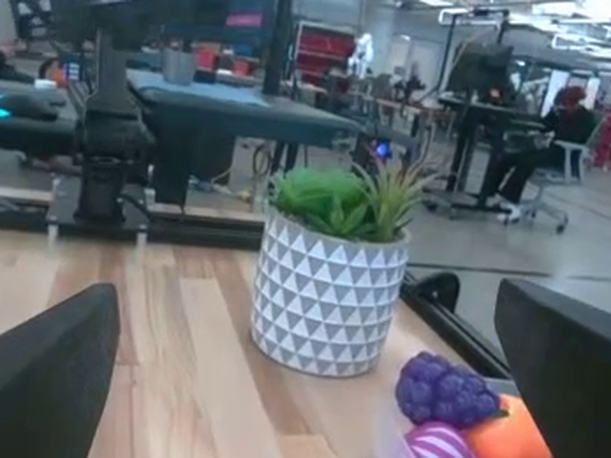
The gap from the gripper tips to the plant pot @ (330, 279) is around 36.1 centimetres.
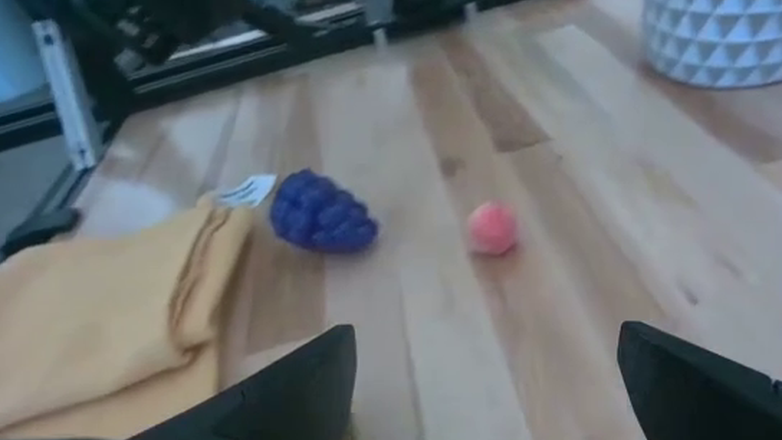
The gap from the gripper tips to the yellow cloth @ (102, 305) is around 26.7 centimetres.
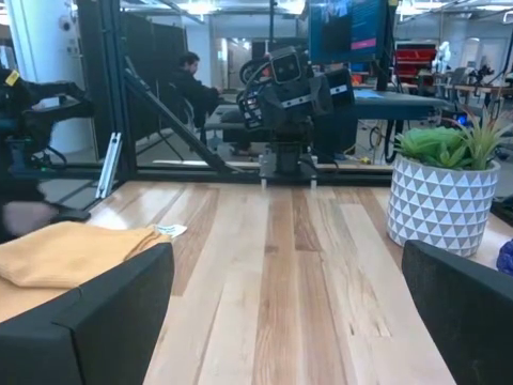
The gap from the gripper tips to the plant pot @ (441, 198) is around 40.0 centimetres.
